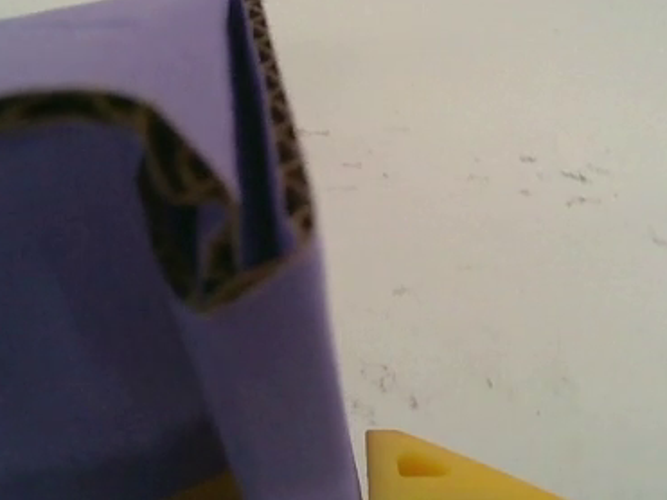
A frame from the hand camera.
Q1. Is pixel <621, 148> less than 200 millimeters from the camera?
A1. No.

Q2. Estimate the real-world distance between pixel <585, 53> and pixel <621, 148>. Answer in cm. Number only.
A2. 7.2

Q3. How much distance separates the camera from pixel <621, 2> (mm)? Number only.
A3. 446

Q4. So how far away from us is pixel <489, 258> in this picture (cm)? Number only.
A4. 33.8

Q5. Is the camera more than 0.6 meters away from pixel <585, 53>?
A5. No.

